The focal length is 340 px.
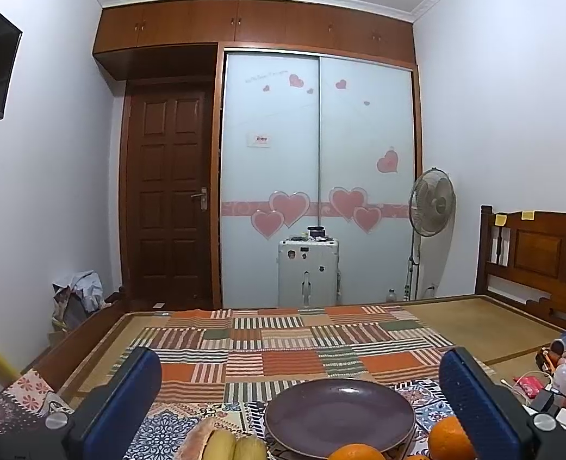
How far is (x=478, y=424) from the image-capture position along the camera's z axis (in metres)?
0.072

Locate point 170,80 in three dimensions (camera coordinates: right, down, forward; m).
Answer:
(-1.033, -1.376, 2.734)

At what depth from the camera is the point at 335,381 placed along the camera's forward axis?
47.2cm

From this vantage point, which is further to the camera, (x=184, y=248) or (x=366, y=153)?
(x=184, y=248)

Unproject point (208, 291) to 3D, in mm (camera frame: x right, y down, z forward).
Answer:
(-657, 534, 2855)

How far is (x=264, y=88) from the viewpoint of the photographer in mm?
2268

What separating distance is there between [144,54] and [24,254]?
5.609ft

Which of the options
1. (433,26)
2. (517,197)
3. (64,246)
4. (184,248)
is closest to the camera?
(517,197)

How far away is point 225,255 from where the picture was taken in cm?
230.1

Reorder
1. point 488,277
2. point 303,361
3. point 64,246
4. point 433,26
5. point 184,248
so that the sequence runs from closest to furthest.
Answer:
point 303,361 < point 488,277 < point 64,246 < point 433,26 < point 184,248

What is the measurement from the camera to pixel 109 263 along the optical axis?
2.681 meters

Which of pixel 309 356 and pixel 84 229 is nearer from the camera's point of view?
pixel 309 356

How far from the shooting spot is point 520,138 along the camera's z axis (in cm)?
136.5

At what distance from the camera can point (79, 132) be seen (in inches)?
80.03

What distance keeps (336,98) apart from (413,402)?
2274 millimetres

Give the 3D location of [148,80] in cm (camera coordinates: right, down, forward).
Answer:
(-125.5, -139.5, 270.5)

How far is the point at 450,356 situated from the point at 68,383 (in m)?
0.991

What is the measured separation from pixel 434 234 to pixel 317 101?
1.244 m

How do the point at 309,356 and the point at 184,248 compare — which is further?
the point at 184,248

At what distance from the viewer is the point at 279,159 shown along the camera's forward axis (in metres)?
2.312

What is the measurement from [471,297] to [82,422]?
76.89 inches

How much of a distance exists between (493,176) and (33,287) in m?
2.628

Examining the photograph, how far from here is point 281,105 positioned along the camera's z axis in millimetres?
2289
